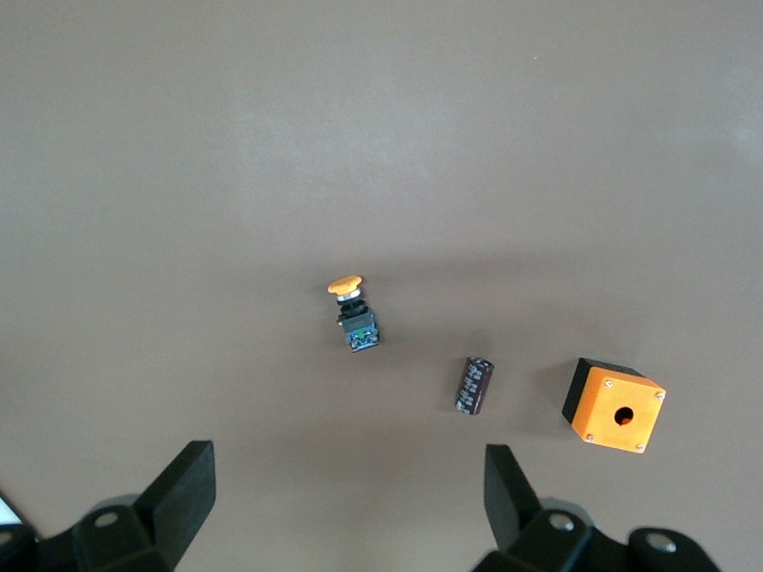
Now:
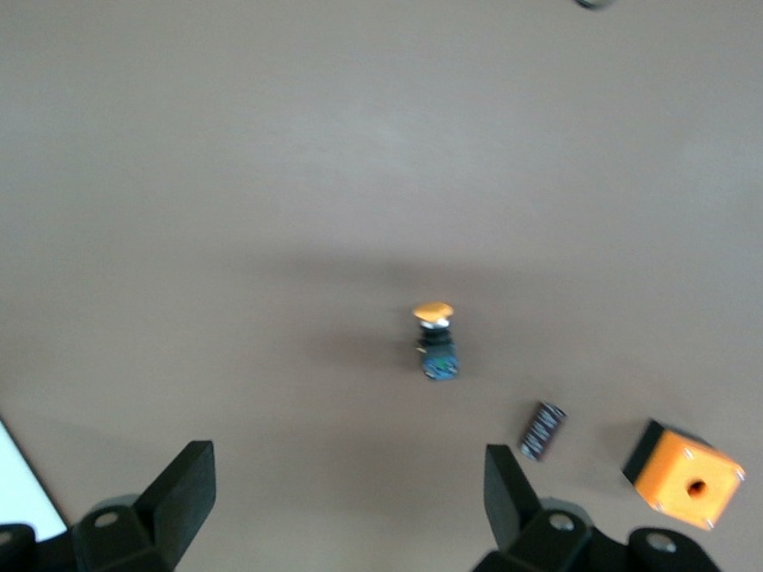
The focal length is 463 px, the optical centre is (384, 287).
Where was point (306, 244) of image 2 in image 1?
[215, 240]
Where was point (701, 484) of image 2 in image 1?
[628, 411]
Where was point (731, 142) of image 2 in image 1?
[603, 75]
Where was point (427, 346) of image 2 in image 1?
[345, 319]
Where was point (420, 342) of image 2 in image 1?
[340, 317]
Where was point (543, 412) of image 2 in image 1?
[471, 367]
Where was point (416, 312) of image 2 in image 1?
[330, 288]
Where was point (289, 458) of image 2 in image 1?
[238, 447]
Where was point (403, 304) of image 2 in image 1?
[317, 282]
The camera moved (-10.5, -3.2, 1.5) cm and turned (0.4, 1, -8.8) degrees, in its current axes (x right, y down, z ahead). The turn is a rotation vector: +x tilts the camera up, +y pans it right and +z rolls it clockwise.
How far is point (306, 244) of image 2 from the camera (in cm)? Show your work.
Same point in image 1: (215, 240)
Lens distortion: small
Corrected for the turn = (215, 240) rotated by (-0.4, -1, 8.8) degrees = (215, 217)
Disparity in x = 215 - 306 = -91 px
Pixels from centre = 215 - 384 = -169 px
Depth = (focal length * move right - pixels from centre * move ahead) / disparity = (463 * (-10.5) - (-169) * 1.5) / (-91) = (-4861.5 - (-253.5)) / (-91) = -4608 / (-91) = 50.6 cm
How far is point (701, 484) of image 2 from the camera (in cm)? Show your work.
Same point in image 1: (628, 411)
Lens distortion: small
Corrected for the turn = (628, 411) rotated by (-0.4, -1, 8.8) degrees = (596, 448)
Disparity in x = 596 - 701 = -105 px
Pixels from centre = 596 - 384 = 212 px
Depth = (focal length * move right - pixels from centre * move ahead) / disparity = (463 * (-10.5) - 212 * 1.5) / (-105) = (-4861.5 - 318) / (-105) = -5179.5 / (-105) = 49.3 cm
